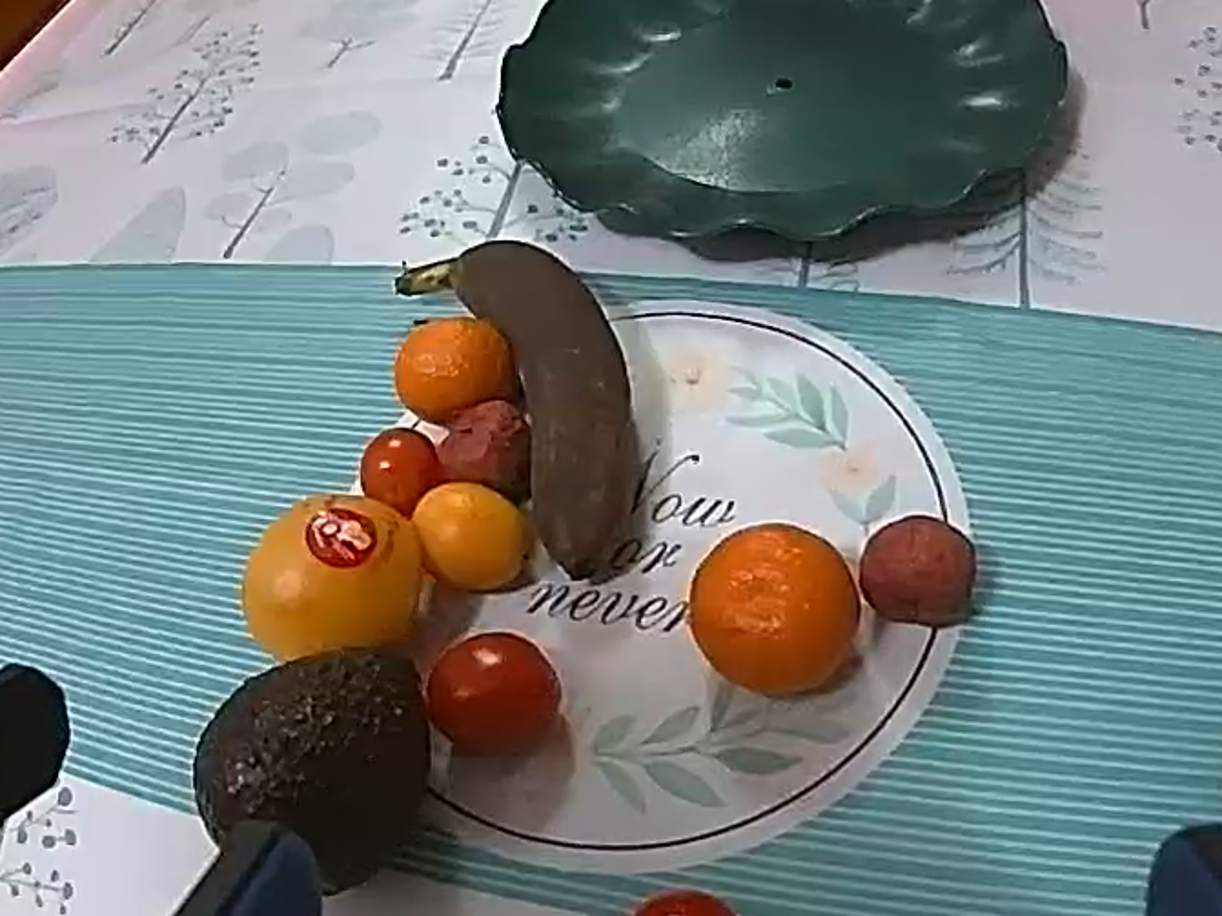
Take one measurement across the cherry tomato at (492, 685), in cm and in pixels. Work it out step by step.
Physical size ≈ 3.3 cm
Opposite edges: (492, 632), (492, 753)
Apparent size = 753 - 632 = 121 px
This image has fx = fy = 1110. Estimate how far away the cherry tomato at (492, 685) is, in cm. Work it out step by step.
Depth = focal length * physical size / apparent size = 1110 * 3.3 / 121 = 30.3 cm
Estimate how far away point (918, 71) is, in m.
0.451
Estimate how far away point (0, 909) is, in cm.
28.6
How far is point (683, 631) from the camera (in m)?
0.322
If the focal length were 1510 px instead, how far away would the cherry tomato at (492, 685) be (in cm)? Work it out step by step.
Depth = focal length * physical size / apparent size = 1510 * 3.3 / 121 = 41.2 cm
